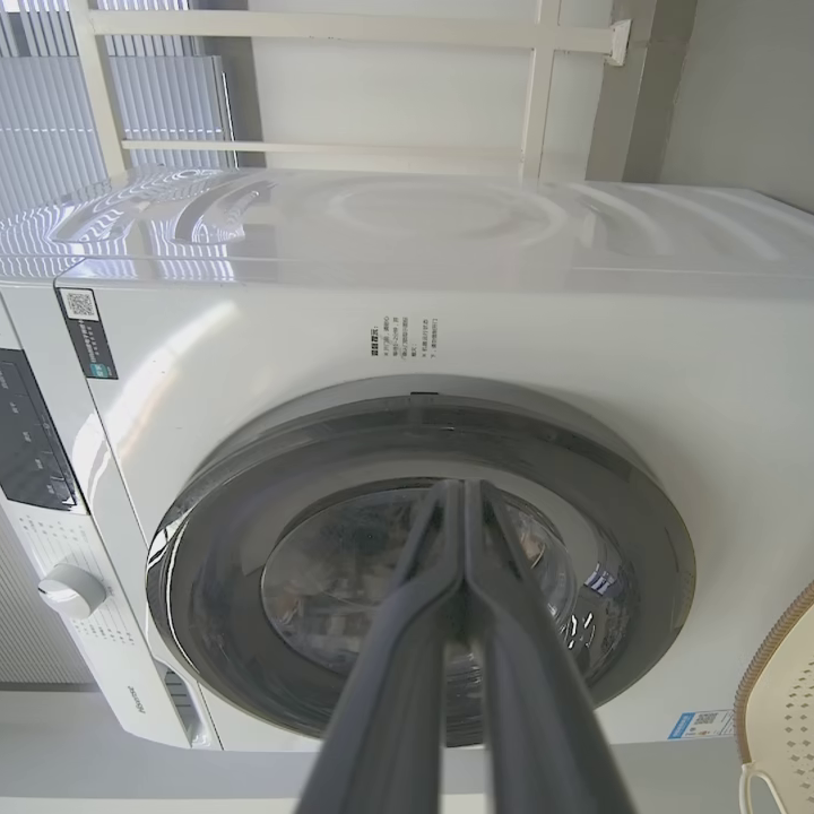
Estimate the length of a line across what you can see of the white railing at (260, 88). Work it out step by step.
Actual span ≈ 72.3 cm
Edges: (86, 88), (548, 88)
Span in pixels = 548 − 86 = 462 px
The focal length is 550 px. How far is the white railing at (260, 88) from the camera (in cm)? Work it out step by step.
Distance from the camera = focal length × actual span ÷ span in pixels = 550 × 72.3 ÷ 462 = 86.1 cm
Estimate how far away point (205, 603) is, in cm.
44.0
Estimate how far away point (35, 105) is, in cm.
86.7
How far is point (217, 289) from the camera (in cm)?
33.3
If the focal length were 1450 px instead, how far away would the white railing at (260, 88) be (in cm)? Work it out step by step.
Distance from the camera = focal length × actual span ÷ span in pixels = 1450 × 72.3 ÷ 462 = 226.9 cm
